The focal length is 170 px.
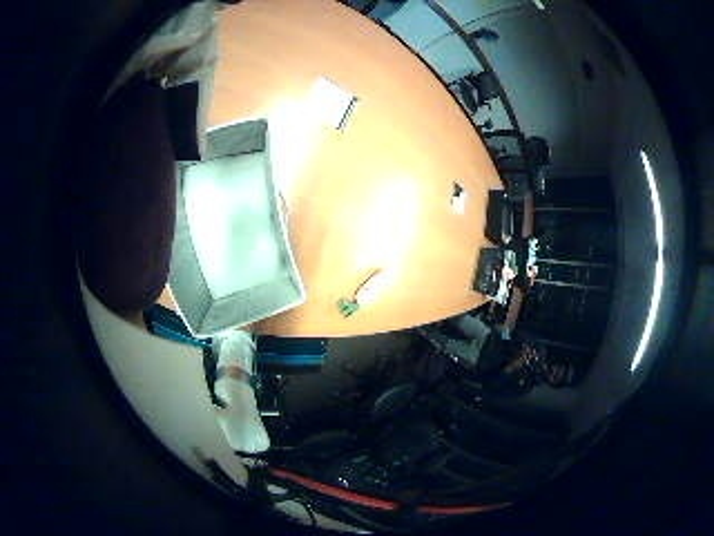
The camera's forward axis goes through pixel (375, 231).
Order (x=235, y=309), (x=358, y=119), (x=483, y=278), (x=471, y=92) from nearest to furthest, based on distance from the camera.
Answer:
(x=235, y=309) < (x=358, y=119) < (x=483, y=278) < (x=471, y=92)

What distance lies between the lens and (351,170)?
0.505m

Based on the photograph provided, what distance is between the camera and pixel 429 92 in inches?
28.56

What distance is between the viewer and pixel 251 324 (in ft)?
1.099

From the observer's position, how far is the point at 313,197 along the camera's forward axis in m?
0.442

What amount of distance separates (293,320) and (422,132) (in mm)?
895

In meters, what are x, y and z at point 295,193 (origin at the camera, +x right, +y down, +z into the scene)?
(-0.210, -0.092, 0.413)

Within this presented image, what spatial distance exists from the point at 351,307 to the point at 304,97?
2.193 ft

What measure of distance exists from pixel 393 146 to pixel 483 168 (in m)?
0.923

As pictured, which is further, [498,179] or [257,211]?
[498,179]

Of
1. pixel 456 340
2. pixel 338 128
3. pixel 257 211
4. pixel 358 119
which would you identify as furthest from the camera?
pixel 456 340

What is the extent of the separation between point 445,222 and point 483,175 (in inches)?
26.23

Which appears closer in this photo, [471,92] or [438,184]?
[438,184]

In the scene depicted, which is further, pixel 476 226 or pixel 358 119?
pixel 476 226

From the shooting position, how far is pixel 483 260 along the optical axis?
103.3cm

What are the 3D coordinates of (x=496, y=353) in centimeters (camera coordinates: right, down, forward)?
(90.9, 93.5, 81.8)

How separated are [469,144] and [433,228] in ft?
2.408

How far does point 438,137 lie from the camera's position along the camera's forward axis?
0.757 meters

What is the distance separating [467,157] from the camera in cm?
93.2

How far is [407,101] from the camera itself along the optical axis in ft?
2.073

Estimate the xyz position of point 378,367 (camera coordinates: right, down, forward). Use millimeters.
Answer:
(57, 1709, 1617)

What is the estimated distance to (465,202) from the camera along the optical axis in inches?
35.89

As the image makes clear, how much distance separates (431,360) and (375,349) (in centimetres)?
64.6
